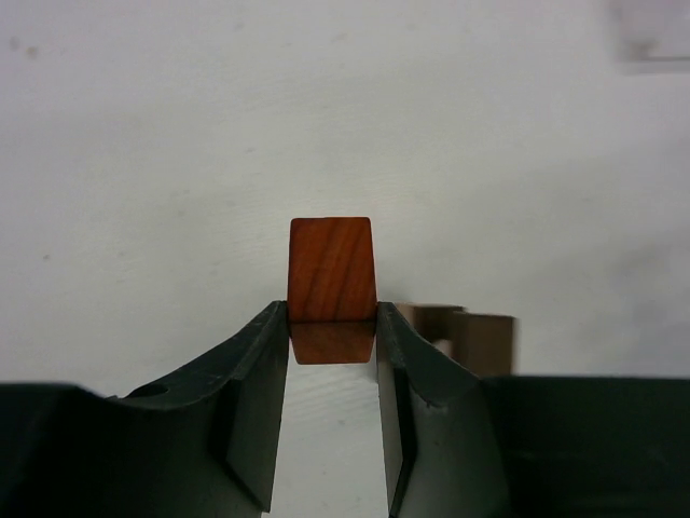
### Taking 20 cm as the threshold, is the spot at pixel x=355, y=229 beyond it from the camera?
no

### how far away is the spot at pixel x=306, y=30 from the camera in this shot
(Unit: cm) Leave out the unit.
31.6

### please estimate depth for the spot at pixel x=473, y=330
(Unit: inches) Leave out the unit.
8.2

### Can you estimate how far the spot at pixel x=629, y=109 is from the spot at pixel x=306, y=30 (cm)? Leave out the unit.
31.9

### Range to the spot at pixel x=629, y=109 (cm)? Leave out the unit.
40.5

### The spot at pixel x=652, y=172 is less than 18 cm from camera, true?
no

